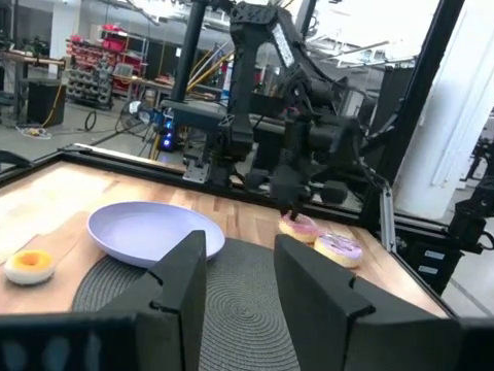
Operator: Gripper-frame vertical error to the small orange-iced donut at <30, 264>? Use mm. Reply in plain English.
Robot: The TCP, moving up or down in the gripper's own frame to center on the small orange-iced donut at <30, 264>, needs to go 145 millimetres down.
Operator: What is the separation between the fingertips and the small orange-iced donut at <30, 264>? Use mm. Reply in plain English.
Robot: From the end effector fingertips to the small orange-iced donut at <30, 264> it is 333 millimetres.
